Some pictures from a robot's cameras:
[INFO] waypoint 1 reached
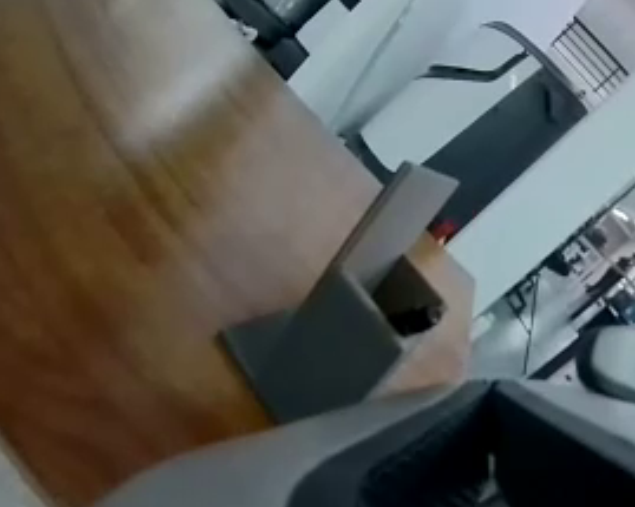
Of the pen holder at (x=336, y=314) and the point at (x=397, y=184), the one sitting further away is the pen holder at (x=336, y=314).
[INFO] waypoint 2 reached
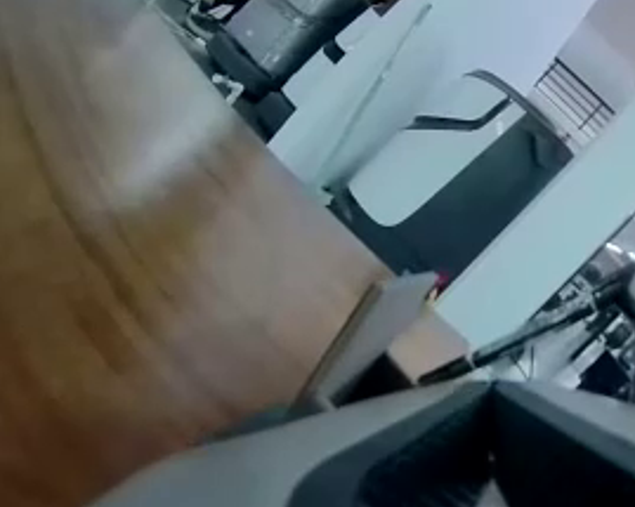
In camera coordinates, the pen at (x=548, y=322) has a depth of 14.9 cm.
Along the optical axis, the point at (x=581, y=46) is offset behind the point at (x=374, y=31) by 298.2 cm.
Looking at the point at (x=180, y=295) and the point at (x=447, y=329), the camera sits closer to the point at (x=180, y=295).
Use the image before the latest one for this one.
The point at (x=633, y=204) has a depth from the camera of 463.7 cm.
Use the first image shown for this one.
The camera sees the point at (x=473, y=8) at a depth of 134.7 cm.
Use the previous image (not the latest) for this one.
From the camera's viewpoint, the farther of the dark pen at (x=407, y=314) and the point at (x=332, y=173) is the point at (x=332, y=173).
